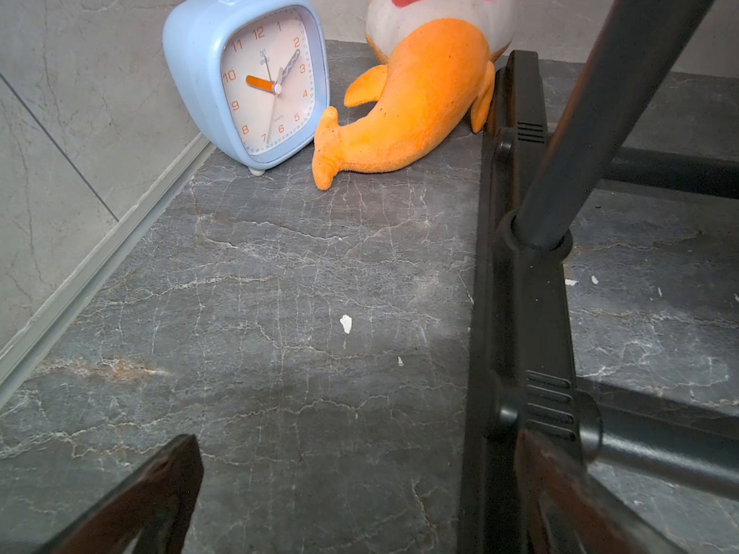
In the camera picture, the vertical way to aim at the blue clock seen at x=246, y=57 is up.
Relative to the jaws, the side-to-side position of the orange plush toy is 0.053 m right.
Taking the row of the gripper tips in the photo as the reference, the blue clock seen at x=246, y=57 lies above it.
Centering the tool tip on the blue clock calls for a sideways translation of 0.065 m left.
